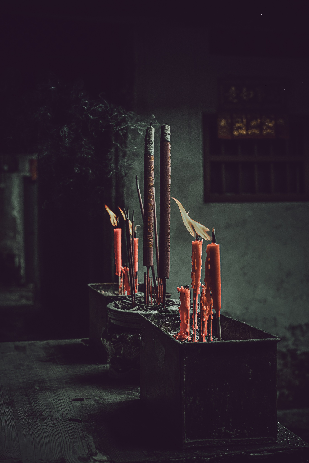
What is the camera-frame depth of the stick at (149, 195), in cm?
162.0
